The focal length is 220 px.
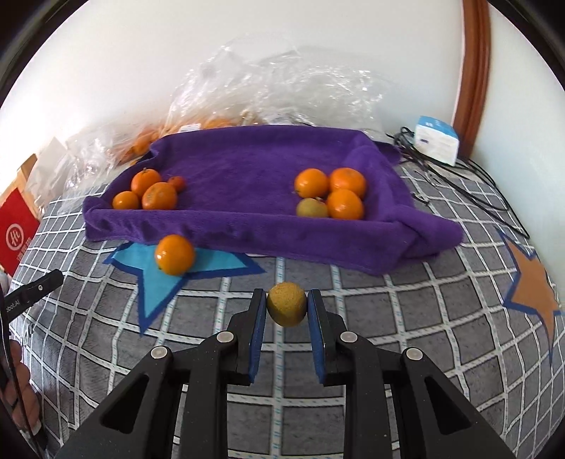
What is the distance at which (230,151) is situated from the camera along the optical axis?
1.000ft

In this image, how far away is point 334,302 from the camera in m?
0.15

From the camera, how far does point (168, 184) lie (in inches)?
8.18

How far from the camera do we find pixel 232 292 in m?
0.16

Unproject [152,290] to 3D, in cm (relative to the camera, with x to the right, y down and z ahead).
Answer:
(-11.3, 4.2, 15.6)

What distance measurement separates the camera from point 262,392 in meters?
0.11

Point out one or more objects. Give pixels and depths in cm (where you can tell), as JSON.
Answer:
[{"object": "orange star", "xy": [533, 286]}, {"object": "yellow-green fruit", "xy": [286, 304], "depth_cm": 10.8}, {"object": "purple towel", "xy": [254, 166], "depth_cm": 27.0}]

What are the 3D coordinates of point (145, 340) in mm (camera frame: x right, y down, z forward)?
(-104, 74, 124)

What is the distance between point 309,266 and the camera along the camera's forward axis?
17.1 centimetres

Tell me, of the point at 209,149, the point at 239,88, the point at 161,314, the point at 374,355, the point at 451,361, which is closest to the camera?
the point at 374,355

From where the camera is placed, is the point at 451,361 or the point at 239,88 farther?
the point at 239,88

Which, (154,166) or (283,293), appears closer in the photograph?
(283,293)

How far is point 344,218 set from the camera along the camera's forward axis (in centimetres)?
17.9

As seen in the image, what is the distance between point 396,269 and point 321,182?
4.27 inches

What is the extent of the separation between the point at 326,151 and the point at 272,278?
21.3cm

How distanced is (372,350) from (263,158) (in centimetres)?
27.3

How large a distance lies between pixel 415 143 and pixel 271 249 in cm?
34.5

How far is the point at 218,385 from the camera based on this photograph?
5.3 centimetres
